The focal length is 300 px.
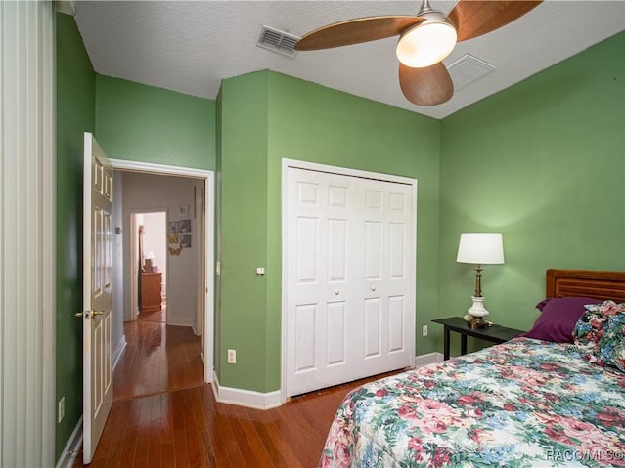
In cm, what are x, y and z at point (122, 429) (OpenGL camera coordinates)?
(-136, -140, -215)

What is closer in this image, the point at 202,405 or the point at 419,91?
the point at 419,91

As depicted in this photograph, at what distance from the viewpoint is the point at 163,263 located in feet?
25.1

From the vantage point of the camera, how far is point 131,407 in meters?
2.44

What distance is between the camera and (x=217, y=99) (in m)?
2.89

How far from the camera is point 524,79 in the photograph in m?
2.63

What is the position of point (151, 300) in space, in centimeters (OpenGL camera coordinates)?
(-328, -135, -611)

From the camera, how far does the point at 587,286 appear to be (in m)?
2.16

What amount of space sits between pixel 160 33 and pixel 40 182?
1.43 metres

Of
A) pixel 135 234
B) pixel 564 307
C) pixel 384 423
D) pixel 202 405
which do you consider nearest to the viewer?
pixel 384 423

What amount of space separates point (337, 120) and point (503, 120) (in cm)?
155

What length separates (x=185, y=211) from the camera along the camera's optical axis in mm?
5118

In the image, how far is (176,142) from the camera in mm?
2790

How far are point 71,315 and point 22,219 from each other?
114 centimetres

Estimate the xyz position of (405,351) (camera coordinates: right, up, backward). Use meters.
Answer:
(0.99, -1.25, -3.19)

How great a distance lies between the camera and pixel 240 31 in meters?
2.05

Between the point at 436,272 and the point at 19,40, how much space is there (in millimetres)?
3583

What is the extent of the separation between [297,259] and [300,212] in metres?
0.41

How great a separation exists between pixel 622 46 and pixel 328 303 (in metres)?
2.85

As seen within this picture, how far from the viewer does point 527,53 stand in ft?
7.50

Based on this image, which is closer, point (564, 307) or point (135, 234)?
point (564, 307)

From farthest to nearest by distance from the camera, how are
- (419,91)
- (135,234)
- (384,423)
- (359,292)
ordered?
1. (135,234)
2. (359,292)
3. (419,91)
4. (384,423)
